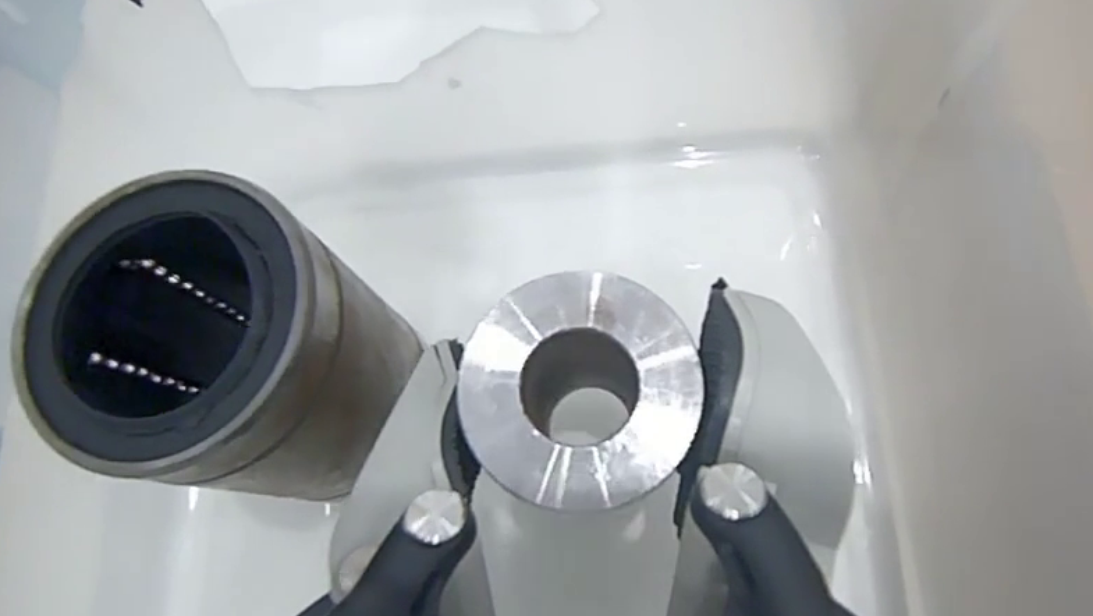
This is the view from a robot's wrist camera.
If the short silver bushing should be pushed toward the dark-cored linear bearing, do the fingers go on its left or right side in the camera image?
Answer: right
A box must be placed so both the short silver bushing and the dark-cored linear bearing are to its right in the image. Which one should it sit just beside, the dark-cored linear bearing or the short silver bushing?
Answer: the dark-cored linear bearing
